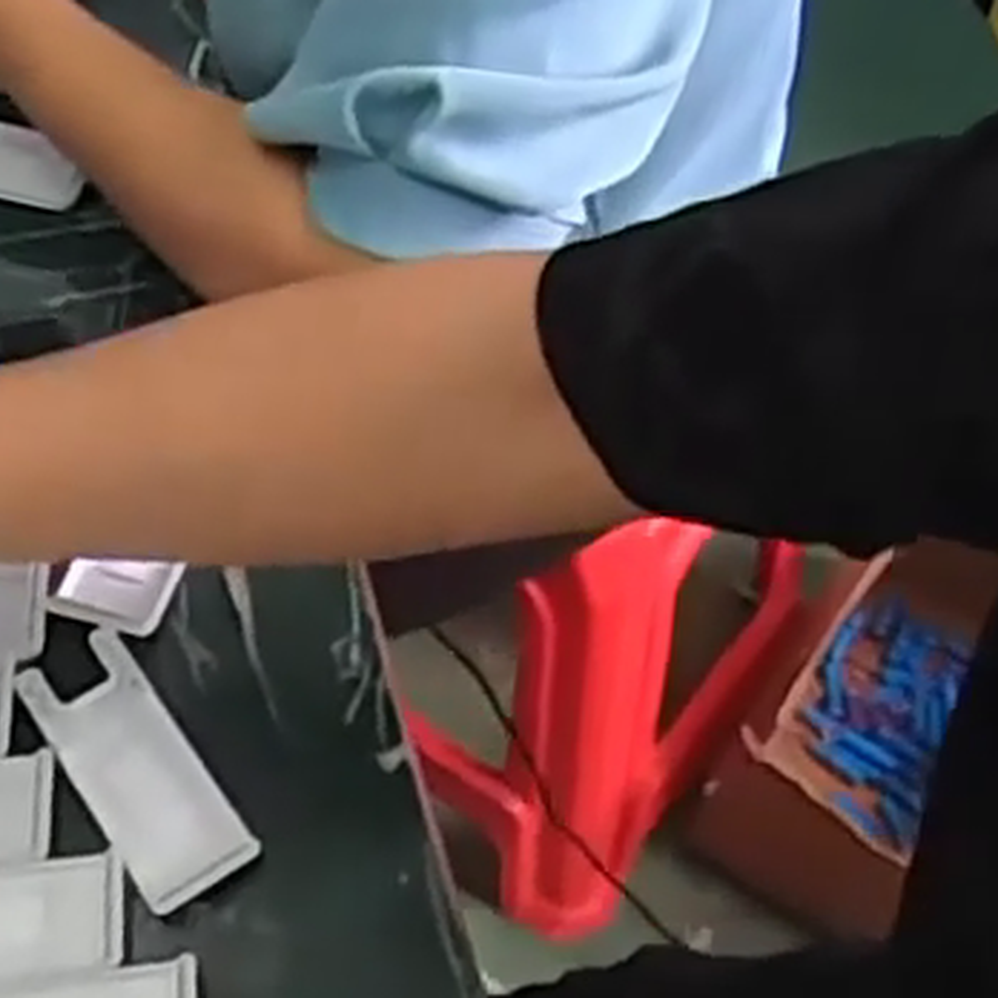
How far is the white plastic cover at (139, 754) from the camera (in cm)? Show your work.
Endpoints: (28, 668), (181, 907)
True span ≈ 9.7 cm
Span in the image = sqrt((181 - 28)^2 + (907 - 668)^2) = 284 px
Focal length ≈ 1630 px
Depth = focal length * true span / span in the image = 1630 * 9.7 / 284 = 55.7 cm
